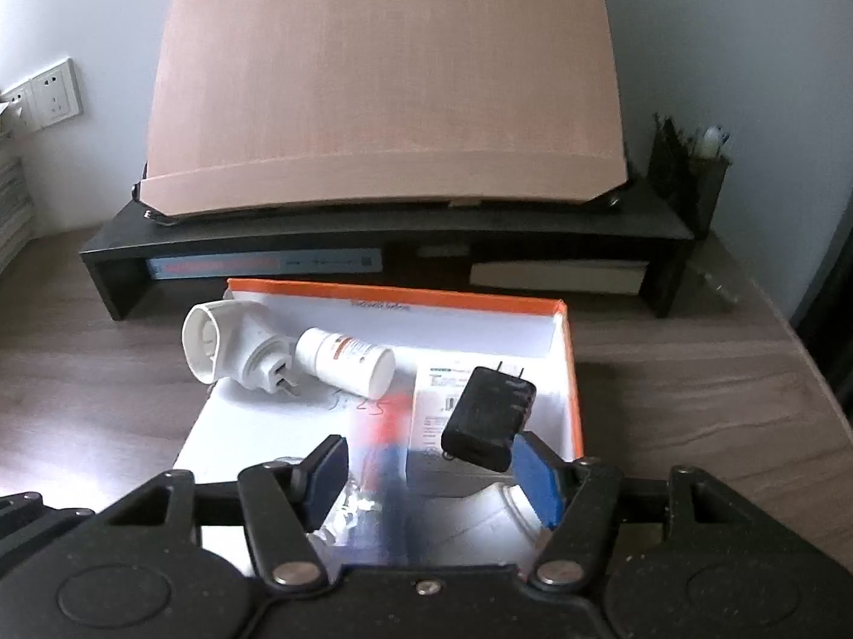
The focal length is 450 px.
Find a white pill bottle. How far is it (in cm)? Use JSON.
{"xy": [344, 361], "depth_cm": 25.5}
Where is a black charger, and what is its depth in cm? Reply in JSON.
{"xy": [489, 418], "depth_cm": 20.7}
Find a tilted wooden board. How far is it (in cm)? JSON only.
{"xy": [390, 74], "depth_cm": 29.1}
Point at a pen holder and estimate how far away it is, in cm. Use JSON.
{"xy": [692, 177], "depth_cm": 37.5}
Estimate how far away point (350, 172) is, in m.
0.289
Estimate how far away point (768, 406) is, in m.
0.255
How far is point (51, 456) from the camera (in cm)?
23.2
